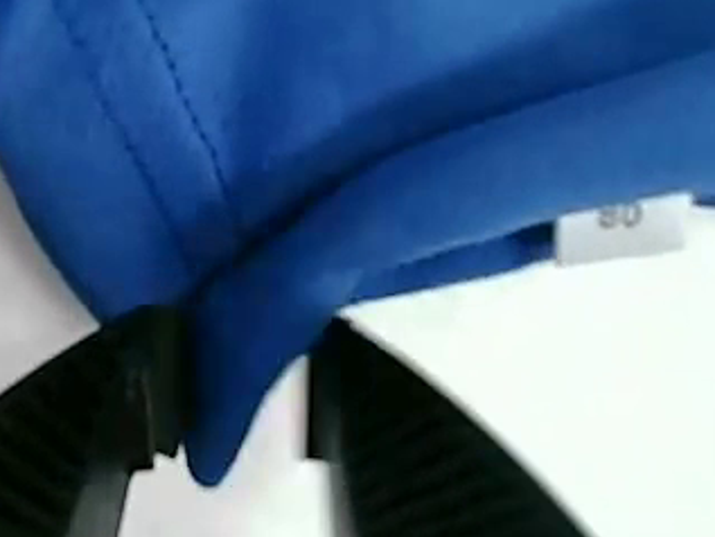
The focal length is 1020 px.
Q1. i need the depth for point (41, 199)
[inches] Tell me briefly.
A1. Point (41, 199) is at a depth of 4.7in.

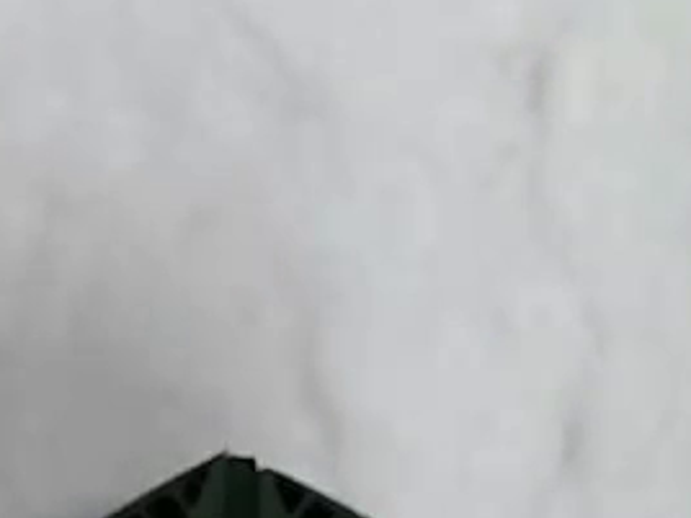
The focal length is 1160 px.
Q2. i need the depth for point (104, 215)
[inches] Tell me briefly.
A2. Point (104, 215) is at a depth of 5.7in.

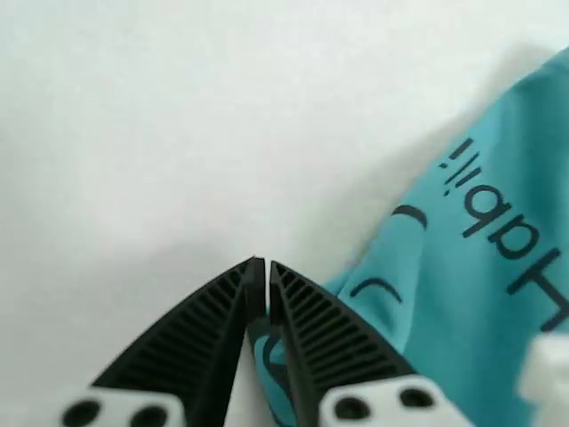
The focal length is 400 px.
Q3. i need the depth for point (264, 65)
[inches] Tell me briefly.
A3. Point (264, 65) is at a depth of 5.9in.

